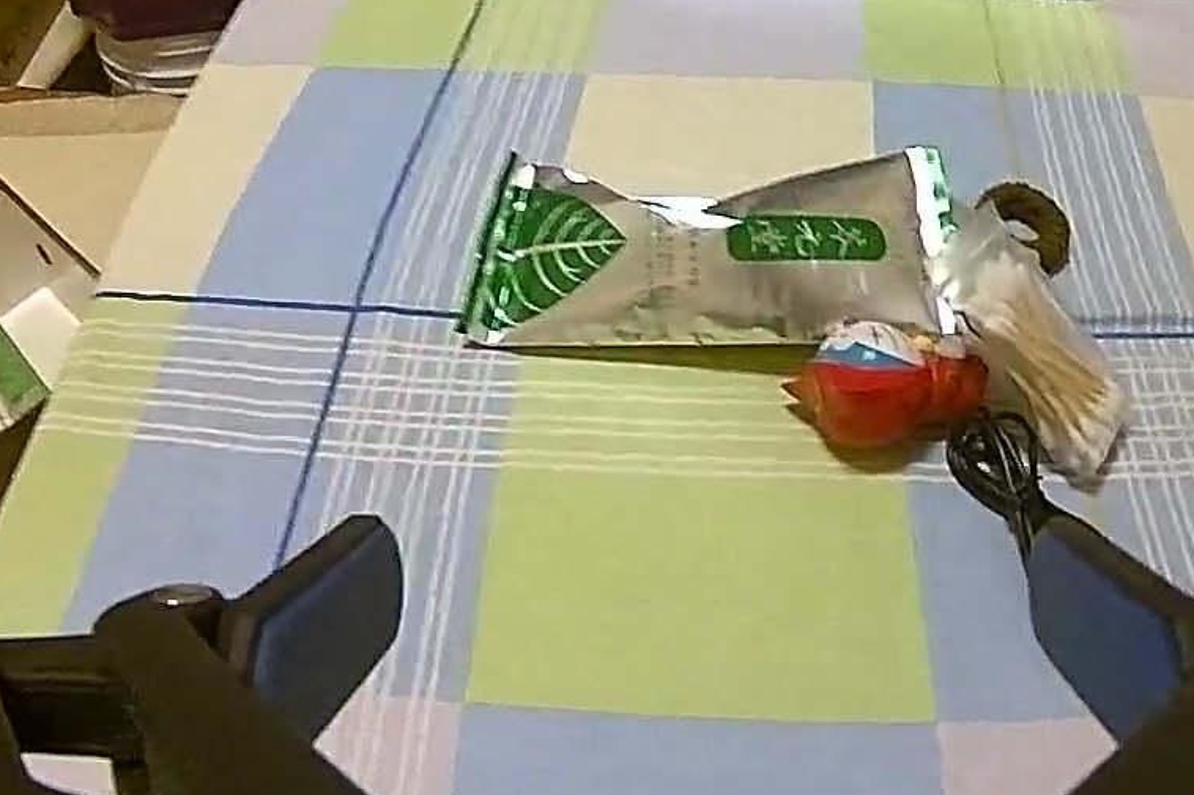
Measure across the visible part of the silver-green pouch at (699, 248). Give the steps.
True size ≈ 18.8 cm
Endpoints: (476, 254), (942, 243)
Size in pixels = sqrt((942 - 476)^2 + (254 - 243)^2) = 466 px
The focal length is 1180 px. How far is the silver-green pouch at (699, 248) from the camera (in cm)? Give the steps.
Distance from the camera = focal length * true size / size in pixels = 1180 * 18.8 / 466 = 47.6 cm
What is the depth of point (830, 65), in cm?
61.3
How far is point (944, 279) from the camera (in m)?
0.448
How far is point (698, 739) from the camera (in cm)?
34.1
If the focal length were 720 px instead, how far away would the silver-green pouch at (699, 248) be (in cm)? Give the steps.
Distance from the camera = focal length * true size / size in pixels = 720 * 18.8 / 466 = 29.0 cm
